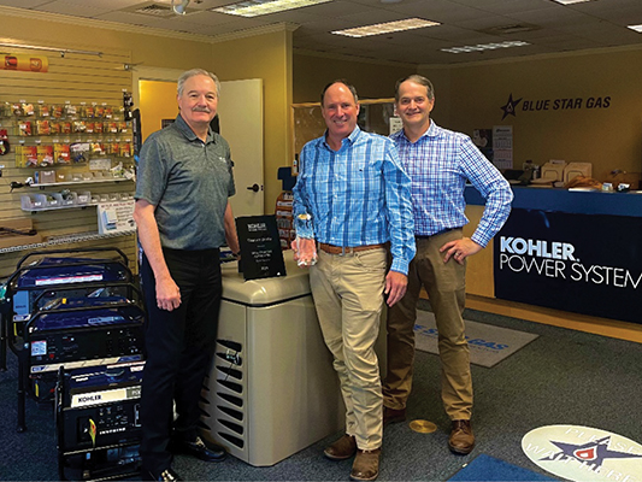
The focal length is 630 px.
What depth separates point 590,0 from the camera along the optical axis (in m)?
6.01

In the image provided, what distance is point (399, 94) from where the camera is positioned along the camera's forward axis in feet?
9.22

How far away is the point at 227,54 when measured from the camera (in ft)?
25.0

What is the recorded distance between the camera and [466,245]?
2.79 metres

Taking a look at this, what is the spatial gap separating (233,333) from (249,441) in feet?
1.58

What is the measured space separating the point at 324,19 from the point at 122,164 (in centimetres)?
266

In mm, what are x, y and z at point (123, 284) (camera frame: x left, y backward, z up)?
(935, -2980, -208)

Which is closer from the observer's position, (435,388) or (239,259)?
(239,259)

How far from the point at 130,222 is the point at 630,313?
4.66 metres

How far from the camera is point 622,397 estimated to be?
3520mm

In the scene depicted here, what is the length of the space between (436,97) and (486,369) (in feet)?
26.1

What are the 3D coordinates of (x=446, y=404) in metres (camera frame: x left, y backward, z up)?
(-0.60, -3.00, -0.78)

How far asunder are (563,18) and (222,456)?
6178 millimetres

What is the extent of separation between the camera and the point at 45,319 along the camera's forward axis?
3.03 meters

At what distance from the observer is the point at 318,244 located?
107 inches

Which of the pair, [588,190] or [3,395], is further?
[588,190]

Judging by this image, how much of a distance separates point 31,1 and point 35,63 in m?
0.58

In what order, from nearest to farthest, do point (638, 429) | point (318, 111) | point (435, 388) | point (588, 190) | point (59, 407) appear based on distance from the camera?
1. point (59, 407)
2. point (638, 429)
3. point (435, 388)
4. point (588, 190)
5. point (318, 111)

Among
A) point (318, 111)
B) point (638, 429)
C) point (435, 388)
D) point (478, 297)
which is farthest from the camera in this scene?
point (318, 111)

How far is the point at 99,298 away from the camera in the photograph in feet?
10.7

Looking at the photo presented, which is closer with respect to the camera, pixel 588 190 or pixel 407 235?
pixel 407 235

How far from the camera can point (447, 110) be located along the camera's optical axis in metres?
11.4

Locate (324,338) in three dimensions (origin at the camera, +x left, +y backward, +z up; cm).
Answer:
(-2, -276, -43)
